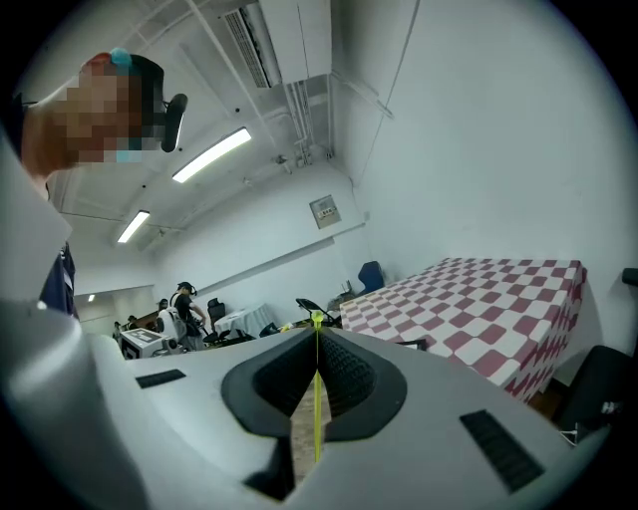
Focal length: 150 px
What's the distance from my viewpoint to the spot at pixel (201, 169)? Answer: Around 6.9 ft.
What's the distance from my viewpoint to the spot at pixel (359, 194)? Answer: Around 9.0 ft.
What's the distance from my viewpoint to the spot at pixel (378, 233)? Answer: Around 8.6 ft.
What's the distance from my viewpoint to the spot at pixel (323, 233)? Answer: Around 9.6 ft.
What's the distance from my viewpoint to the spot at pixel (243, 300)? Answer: Around 10.0 ft.
